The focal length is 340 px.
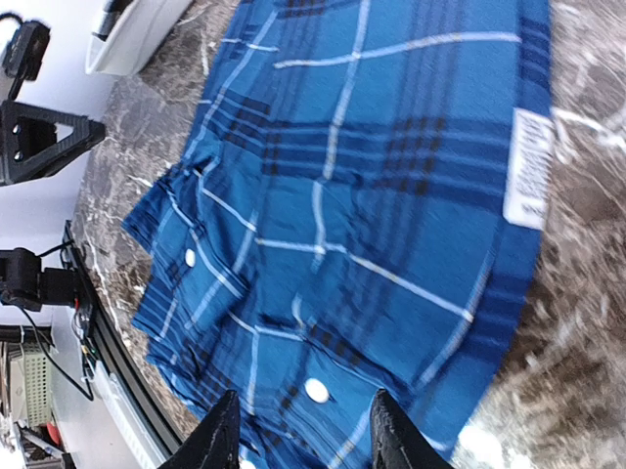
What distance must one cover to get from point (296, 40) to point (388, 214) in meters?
0.147

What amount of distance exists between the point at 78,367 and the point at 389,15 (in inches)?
25.55

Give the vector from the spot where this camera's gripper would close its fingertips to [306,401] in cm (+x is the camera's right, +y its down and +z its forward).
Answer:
(0.1, 3.9, 7.5)

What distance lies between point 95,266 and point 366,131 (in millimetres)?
450

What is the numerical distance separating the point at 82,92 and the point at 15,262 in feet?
1.203

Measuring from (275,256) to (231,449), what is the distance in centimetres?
12.6

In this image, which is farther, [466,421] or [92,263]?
[92,263]

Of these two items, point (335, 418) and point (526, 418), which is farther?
point (335, 418)

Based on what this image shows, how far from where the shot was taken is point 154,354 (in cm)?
27.4

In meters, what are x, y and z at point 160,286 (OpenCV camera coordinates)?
(-0.129, 0.046, 0.280)

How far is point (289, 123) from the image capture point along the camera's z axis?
0.669 ft

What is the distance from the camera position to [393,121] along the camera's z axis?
157mm

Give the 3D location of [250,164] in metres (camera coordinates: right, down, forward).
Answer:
(-0.037, -0.048, 0.225)

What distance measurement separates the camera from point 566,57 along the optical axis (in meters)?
0.116

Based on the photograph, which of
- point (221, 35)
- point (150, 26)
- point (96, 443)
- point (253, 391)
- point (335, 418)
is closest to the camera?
point (335, 418)

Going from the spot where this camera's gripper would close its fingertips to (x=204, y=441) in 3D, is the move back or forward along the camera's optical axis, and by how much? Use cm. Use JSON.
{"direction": "back", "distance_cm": 2.9}

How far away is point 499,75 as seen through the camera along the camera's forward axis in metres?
0.117

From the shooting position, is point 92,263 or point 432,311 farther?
point 92,263

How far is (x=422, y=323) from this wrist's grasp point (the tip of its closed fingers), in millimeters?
69

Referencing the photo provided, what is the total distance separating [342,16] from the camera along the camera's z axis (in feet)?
0.612

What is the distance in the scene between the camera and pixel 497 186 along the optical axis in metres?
0.120

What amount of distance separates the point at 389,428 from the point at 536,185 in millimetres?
115

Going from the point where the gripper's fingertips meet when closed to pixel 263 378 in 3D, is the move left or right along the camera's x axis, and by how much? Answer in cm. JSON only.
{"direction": "left", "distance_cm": 2.4}

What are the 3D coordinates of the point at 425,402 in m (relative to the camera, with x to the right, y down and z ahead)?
(0.055, 0.075, 0.131)

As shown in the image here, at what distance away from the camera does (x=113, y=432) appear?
0.355m

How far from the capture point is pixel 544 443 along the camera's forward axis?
10.5 cm

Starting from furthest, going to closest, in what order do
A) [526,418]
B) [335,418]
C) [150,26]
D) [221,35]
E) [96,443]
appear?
[96,443] → [150,26] → [221,35] → [335,418] → [526,418]
